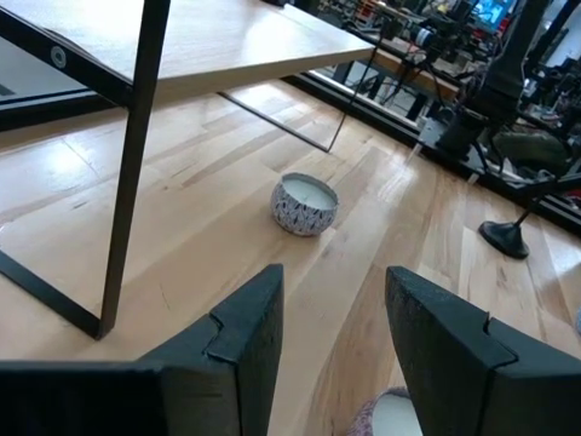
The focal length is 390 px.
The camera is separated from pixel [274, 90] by 27.1 in.
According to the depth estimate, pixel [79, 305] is 8.9 in from the camera.
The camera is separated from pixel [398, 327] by 3.7 in.
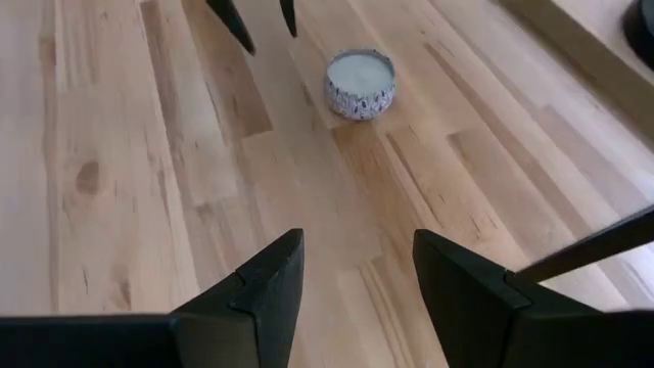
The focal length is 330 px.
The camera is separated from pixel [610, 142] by 11.4 in.
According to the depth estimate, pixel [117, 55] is 13.2 in from the camera.
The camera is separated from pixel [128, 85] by 12.4 in.
